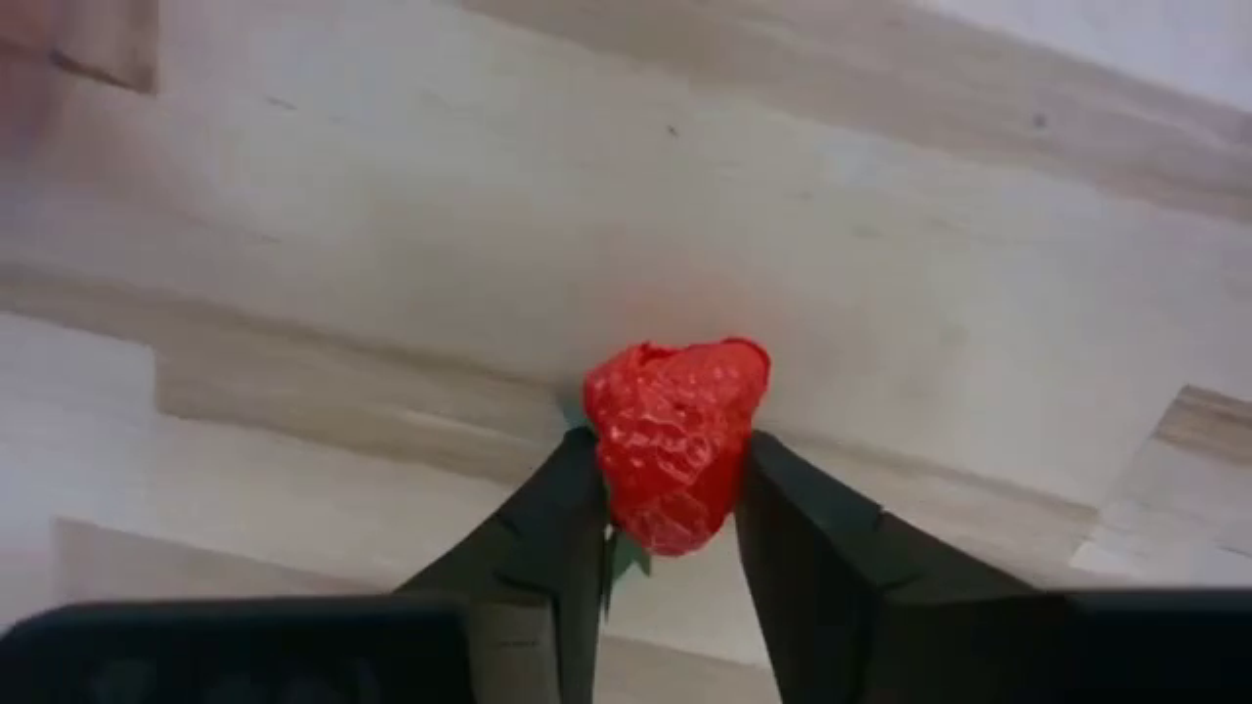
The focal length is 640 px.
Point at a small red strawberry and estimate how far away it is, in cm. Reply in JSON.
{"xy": [673, 431], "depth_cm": 9.9}
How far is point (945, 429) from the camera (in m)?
0.120
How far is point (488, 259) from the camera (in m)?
0.108
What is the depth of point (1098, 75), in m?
0.097
